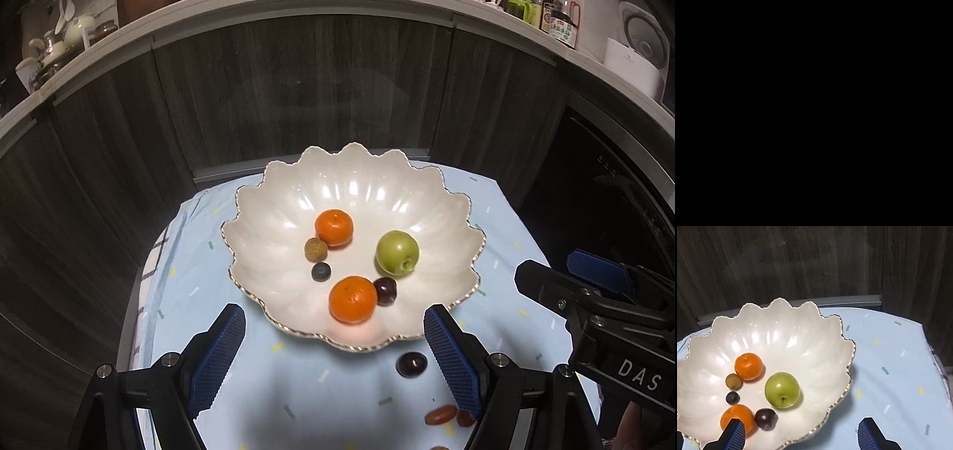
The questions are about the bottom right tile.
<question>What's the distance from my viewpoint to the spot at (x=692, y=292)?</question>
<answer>21.8 inches, roughly.</answer>
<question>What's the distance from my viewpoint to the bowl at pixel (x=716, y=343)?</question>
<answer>14.1 inches, roughly.</answer>
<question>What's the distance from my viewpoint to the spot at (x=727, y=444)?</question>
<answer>3.2 inches, roughly.</answer>
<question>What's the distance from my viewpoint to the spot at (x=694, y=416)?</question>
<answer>10.0 inches, roughly.</answer>
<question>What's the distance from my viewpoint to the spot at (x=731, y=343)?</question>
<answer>14.5 inches, roughly.</answer>
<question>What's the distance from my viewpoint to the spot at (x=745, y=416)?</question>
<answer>9.6 inches, roughly.</answer>
